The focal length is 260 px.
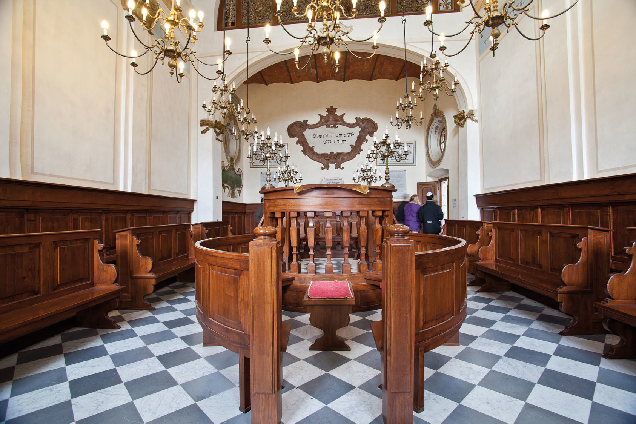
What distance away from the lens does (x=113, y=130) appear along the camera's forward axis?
184 inches

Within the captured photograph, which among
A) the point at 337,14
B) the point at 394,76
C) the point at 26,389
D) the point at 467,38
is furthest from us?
the point at 394,76

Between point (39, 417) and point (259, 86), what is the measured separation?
1208 centimetres

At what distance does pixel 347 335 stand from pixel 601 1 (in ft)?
18.6

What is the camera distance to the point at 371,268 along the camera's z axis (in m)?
3.31

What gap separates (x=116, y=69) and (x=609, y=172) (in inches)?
313

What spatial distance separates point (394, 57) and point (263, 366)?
30.5 feet

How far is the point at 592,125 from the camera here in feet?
12.9

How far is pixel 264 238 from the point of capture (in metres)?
1.41

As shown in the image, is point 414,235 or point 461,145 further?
point 461,145

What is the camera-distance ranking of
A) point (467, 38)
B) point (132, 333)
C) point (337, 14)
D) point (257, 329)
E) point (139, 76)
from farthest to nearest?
point (467, 38) > point (139, 76) > point (337, 14) > point (132, 333) > point (257, 329)

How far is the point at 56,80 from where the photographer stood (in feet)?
12.0

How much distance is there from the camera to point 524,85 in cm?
525

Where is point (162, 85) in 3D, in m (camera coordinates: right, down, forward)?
(-3.51, -2.87, 5.98)

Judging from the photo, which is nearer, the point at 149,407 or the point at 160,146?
the point at 149,407

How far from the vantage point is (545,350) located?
7.50 ft

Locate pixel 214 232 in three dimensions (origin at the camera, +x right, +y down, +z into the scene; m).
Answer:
(-2.44, 0.48, 6.22)

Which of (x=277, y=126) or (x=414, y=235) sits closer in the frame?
(x=414, y=235)

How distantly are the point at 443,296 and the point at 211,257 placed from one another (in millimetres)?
1482

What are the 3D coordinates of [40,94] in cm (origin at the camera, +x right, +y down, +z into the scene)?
(-363, -153, 346)

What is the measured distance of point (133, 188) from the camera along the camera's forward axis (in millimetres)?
5016

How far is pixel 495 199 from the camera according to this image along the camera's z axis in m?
6.12

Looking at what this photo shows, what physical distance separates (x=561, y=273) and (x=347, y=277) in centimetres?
213
